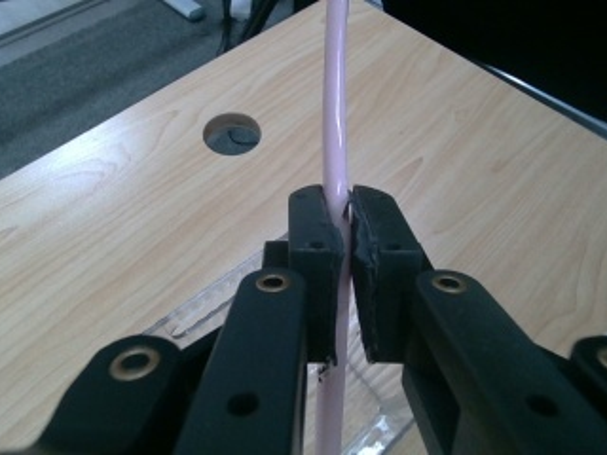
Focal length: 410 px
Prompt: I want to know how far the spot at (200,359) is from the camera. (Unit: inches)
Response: 2.8 in.

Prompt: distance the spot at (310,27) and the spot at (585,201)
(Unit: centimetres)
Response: 31.2 cm.

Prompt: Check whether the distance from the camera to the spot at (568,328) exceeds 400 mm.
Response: No.

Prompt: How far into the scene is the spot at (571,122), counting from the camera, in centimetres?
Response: 38.7 cm.

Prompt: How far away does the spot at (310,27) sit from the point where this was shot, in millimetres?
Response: 432 mm.

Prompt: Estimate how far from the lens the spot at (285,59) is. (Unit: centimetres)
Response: 40.3 cm.

